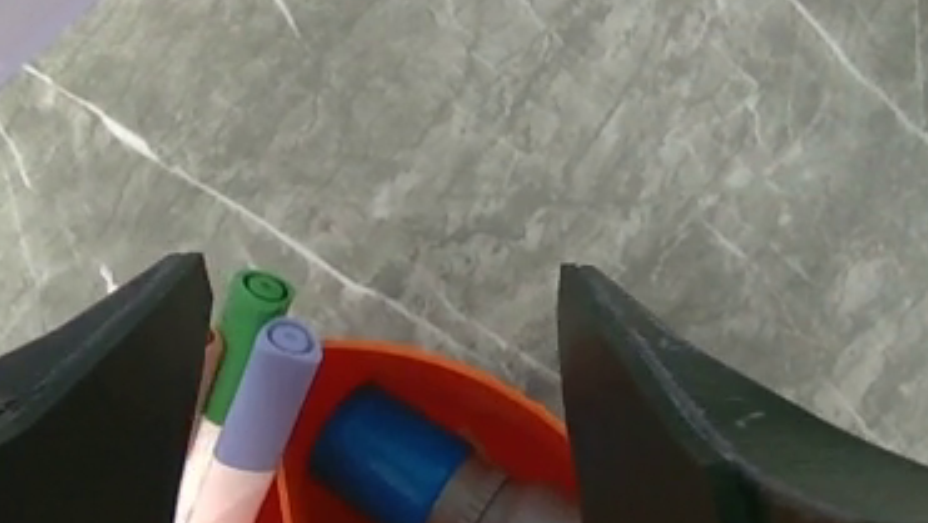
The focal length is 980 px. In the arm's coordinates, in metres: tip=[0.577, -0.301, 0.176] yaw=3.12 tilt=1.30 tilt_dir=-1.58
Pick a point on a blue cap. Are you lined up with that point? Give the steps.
Blue cap: pixel (383, 454)
Spot straight below the gripper: (409, 369)
Gap right in the picture ≈ -0.006 m
Gap up in the picture ≈ -0.015 m
Picture right, in the arm's axes = (cos(yaw), sin(yaw)) = (cos(3.12), sin(3.12)) = (-1.000, 0.022)
Picture up, in the arm's axes = (-sin(yaw), cos(yaw)) = (-0.022, -1.000)
Move = gap right × picture right + gap up × picture up = -0.006 × (-1.000, 0.022) + (-0.015) × (-0.022, -1.000) = (0.006, 0.015) m
New position = tip + move = (0.577, -0.301) + (0.006, 0.015) = (0.583, -0.286) m
Distance to move = √(0.006² + 0.015²) = 0.016 m
Lined up (within 0.02 m)? 0.016 < 0.02, so yes
